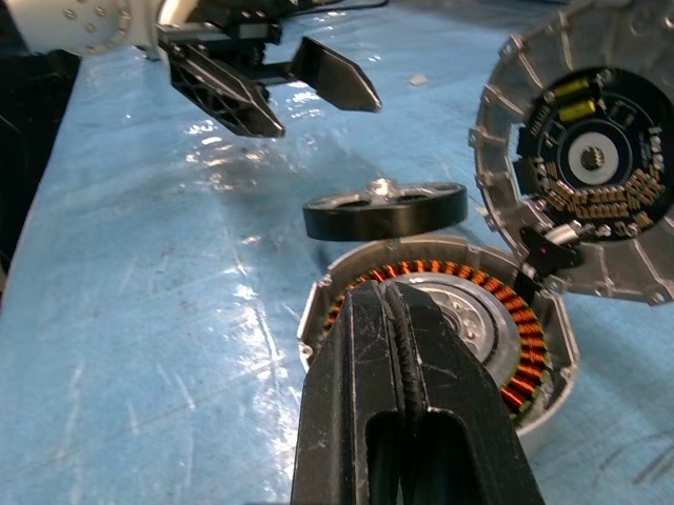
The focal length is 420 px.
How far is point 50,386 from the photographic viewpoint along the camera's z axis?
7.30 inches

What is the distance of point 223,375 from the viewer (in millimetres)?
178

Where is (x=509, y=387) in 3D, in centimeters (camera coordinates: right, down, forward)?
(5.5, 4.2, 12.9)

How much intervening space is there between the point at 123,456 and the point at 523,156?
185 millimetres

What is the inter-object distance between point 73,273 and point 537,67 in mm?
258

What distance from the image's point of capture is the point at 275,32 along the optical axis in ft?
0.784

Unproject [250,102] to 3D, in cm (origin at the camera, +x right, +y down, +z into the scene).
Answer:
(-3.7, -6.9, 19.1)

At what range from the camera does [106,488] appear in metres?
0.148

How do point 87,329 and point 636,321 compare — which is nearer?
point 636,321

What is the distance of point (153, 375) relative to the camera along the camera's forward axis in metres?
0.182

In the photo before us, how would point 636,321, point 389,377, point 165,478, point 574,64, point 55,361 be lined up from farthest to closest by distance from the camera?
point 55,361 > point 636,321 > point 165,478 > point 574,64 > point 389,377

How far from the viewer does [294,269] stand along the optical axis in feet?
0.731

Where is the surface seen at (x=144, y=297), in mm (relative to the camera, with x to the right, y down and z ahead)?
(-100, 23, 221)

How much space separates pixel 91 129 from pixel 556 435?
48.1 centimetres

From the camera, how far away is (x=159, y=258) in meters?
0.245

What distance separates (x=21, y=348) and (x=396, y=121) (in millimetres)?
307

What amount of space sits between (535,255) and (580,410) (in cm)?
5.8

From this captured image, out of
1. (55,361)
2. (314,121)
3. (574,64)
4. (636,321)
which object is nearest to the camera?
(574,64)

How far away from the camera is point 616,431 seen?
0.141m

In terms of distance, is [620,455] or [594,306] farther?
[594,306]

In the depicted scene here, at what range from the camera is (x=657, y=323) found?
170mm

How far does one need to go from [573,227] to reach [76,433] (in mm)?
203

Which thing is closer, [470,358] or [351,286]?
[470,358]
